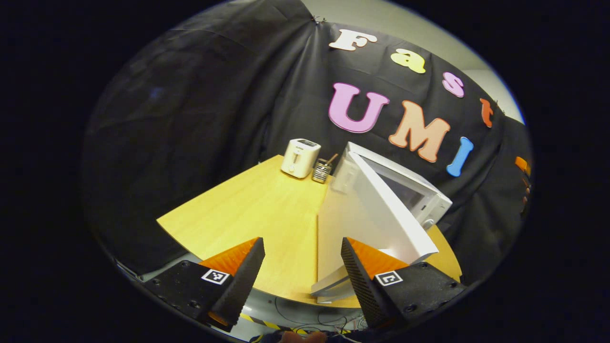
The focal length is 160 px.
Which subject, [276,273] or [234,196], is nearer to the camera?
[276,273]

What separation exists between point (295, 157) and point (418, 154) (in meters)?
0.654

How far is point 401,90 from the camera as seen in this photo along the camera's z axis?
1.872 ft

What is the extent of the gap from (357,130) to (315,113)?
0.795ft

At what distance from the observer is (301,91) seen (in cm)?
71.9

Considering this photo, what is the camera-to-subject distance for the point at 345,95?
67.3 centimetres

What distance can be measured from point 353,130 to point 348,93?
23.4 cm

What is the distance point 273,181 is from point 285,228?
236mm

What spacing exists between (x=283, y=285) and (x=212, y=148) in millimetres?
583

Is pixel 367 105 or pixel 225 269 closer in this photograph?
pixel 225 269

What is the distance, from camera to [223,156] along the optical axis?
2.049 feet

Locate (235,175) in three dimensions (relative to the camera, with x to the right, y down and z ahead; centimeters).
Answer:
(-37.2, 0.5, 76.4)

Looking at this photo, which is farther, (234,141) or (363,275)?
(234,141)

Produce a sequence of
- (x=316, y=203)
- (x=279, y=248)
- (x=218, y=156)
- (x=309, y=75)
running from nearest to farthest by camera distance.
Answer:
(x=279, y=248) → (x=316, y=203) → (x=218, y=156) → (x=309, y=75)

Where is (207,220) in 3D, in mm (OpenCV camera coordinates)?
(-220, 118, 281)

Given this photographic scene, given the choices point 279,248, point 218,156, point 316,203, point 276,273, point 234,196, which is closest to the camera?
point 276,273

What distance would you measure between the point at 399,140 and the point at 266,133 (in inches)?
28.41

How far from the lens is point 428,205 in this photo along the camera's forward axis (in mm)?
345

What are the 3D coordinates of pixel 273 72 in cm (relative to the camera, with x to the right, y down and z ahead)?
(-15.9, -59.5, 60.6)

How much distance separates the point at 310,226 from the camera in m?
0.394

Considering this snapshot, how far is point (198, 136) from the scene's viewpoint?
1.457 ft

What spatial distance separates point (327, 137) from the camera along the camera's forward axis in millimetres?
774

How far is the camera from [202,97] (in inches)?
14.63
